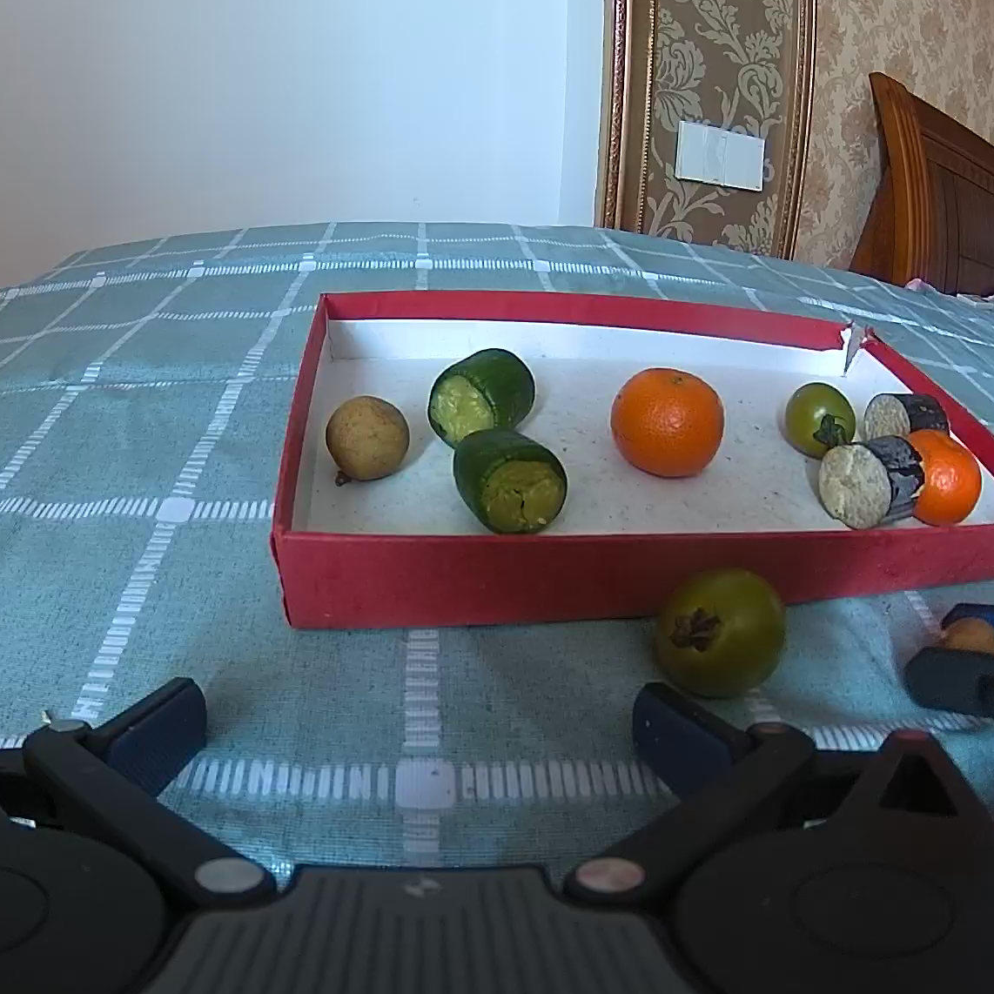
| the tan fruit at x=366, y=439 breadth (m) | 0.03 |
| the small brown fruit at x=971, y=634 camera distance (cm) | 14 |
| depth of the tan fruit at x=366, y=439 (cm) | 21 |
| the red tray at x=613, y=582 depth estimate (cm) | 16 |
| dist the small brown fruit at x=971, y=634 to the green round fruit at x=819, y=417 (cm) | 13 |
